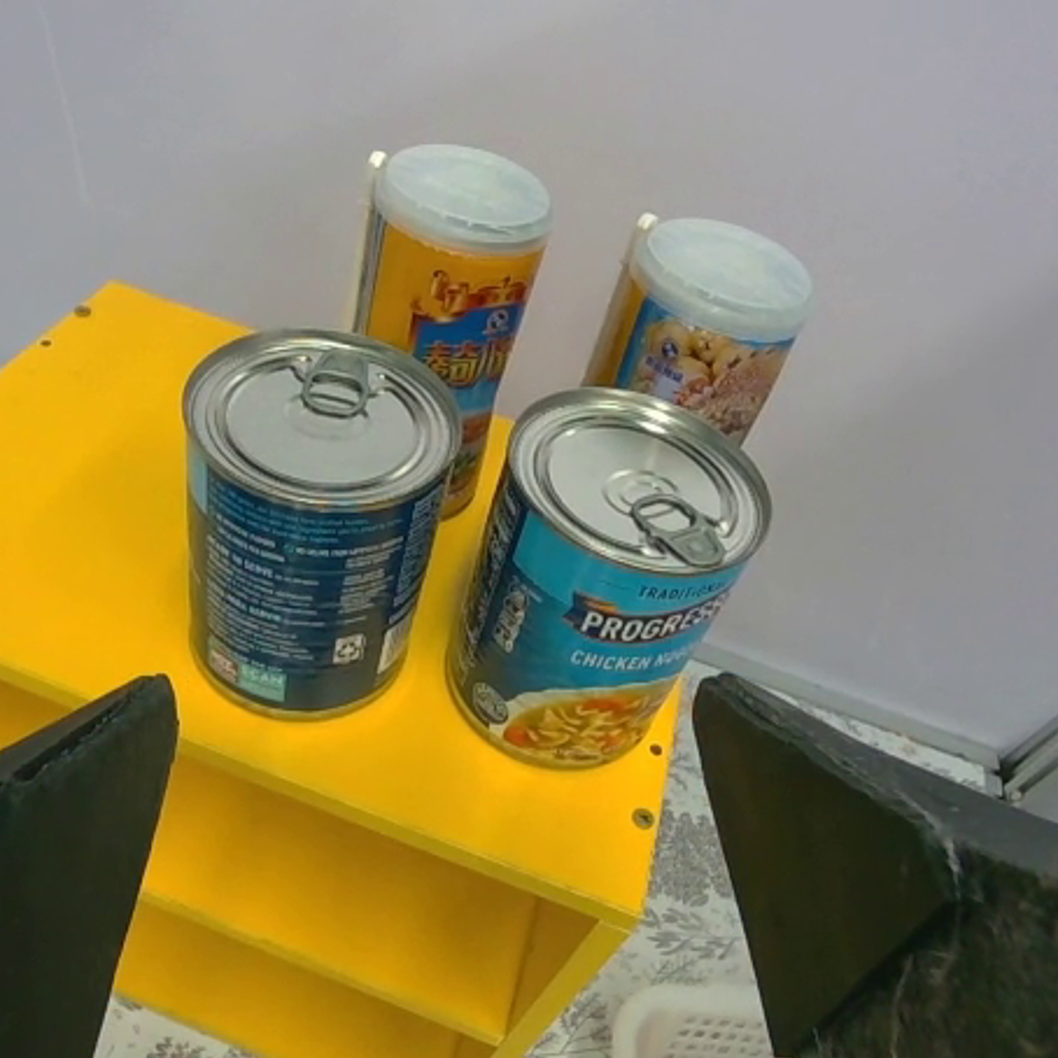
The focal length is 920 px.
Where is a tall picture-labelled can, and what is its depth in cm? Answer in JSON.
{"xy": [460, 215], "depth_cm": 31.3}
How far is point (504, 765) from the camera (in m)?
0.337
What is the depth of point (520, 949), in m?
0.448
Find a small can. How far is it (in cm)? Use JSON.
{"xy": [630, 513], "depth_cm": 28.2}
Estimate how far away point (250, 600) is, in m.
0.290
